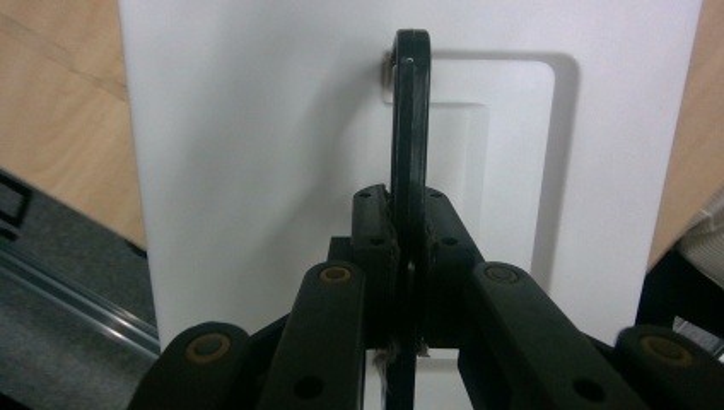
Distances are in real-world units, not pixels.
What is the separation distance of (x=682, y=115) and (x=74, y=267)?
1.21m

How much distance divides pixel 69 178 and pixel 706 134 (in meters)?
0.38

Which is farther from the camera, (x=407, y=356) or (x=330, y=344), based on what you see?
(x=407, y=356)

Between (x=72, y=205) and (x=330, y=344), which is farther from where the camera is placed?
(x=72, y=205)

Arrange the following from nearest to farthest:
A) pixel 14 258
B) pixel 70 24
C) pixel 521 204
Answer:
1. pixel 521 204
2. pixel 70 24
3. pixel 14 258

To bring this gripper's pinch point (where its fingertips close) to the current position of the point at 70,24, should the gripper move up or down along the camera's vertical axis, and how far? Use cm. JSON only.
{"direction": "up", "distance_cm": 10.5}

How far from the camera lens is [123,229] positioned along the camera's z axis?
0.773 feet

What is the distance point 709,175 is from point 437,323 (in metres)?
0.23

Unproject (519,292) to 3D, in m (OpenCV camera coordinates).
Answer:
(0.029, 0.016, 0.068)

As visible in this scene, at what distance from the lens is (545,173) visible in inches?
6.95

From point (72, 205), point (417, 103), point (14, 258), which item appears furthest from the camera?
point (14, 258)

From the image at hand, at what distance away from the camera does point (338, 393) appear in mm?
49

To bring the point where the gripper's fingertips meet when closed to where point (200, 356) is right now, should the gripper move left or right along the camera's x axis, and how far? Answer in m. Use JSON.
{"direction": "left", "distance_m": 0.035}

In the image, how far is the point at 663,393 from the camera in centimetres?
5.3

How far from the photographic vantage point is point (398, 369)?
0.288 feet

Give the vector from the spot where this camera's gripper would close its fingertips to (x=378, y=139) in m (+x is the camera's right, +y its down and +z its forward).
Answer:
(-0.003, -0.032, 0.057)

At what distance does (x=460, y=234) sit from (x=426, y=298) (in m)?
0.02

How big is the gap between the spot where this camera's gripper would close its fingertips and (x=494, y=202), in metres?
0.09

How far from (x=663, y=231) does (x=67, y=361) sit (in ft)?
4.41

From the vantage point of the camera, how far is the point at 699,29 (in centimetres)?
19.6

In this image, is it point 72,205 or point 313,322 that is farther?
point 72,205

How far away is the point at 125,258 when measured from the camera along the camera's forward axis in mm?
948

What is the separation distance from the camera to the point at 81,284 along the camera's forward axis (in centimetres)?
96.8

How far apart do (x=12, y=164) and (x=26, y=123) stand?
0.094ft

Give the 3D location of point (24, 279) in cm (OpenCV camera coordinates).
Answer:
(-88.8, 19.4, 96.8)

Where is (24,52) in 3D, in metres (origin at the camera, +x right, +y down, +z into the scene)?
(-0.195, -0.089, 0.214)

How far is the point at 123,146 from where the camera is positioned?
0.22m
